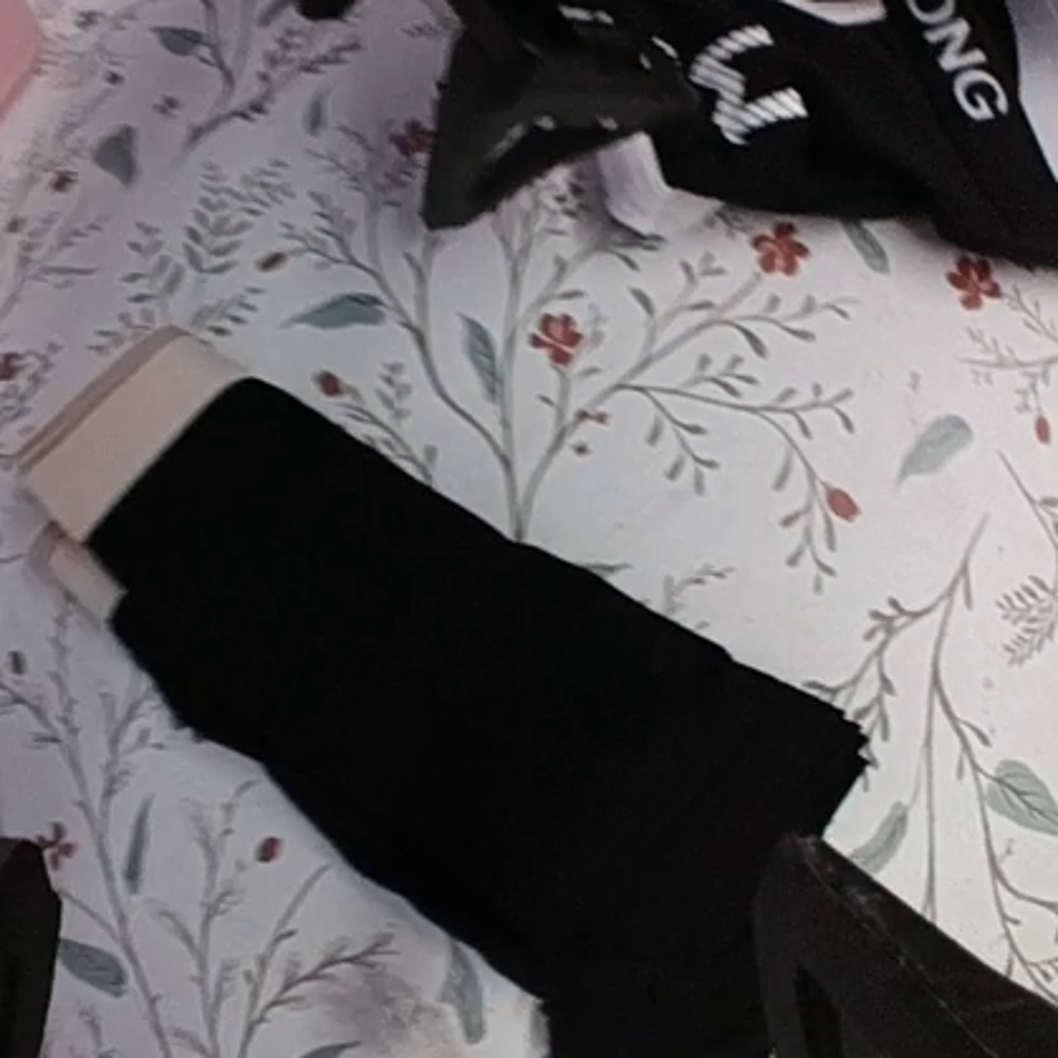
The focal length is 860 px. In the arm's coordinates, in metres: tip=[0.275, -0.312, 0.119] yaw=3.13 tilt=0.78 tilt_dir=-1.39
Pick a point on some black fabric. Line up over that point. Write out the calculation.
Black fabric: pixel (521, 751)
Spot straight below the gripper: (494, 818)
Offset right in the picture ~ 0.007 m
Offset up in the picture ~ 0.016 m
Picture right, in the arm's axes = (cos(yaw), sin(yaw)) = (cos(3.13), sin(3.13)) = (-1.000, 0.012)
Picture up, in the arm's axes = (-sin(yaw), cos(yaw)) = (-0.012, -1.000)
Move = offset right * picture right + offset up * picture up = 0.007 * (-1.000, 0.012) + 0.016 * (-0.012, -1.000) = (-0.007, -0.016) m
Goal = tip + move = (0.275, -0.312) + (-0.007, -0.016) = (0.268, -0.328) m
Length of the move = sqrt((-0.007)**2 + (-0.016)**2) = 0.017 m
Lined up to begin with (within 0.02 m)? 0.017 < 0.02, so yes
